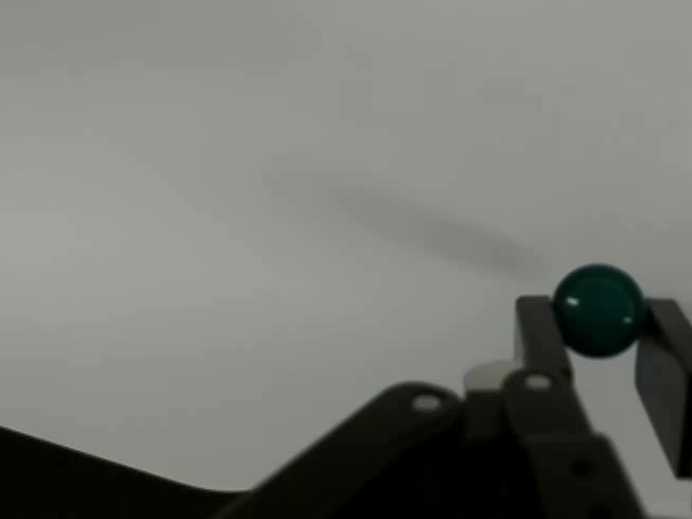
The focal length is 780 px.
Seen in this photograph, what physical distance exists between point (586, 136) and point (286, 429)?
198 millimetres

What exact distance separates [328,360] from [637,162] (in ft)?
0.526

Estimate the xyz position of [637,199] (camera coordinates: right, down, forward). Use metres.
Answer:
(0.108, -0.023, 0.277)

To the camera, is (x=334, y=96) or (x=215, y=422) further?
(x=215, y=422)

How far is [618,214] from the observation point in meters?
0.282

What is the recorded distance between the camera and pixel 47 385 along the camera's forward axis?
0.416 meters

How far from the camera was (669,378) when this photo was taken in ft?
0.459

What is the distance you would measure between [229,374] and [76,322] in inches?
3.10

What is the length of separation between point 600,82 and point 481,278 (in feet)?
0.299

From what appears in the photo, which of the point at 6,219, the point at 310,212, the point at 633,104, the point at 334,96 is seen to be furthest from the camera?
the point at 6,219

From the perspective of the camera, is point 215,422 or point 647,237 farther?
point 215,422

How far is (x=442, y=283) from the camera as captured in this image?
0.319m

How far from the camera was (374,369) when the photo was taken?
346 mm

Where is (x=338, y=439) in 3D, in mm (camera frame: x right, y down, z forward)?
(-1, 26, 112)

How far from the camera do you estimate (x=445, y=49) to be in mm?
282

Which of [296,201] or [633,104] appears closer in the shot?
[633,104]

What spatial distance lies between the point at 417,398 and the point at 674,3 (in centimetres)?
19.5

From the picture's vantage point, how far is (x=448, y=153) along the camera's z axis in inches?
11.68

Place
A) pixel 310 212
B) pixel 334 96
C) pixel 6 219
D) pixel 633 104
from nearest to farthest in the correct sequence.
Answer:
pixel 633 104
pixel 334 96
pixel 310 212
pixel 6 219

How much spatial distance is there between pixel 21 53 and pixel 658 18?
0.833 feet

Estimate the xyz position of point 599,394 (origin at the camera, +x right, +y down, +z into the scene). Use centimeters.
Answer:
(10.5, 5.6, 31.4)

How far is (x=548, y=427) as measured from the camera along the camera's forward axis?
0.368 feet

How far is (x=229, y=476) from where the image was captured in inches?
15.77
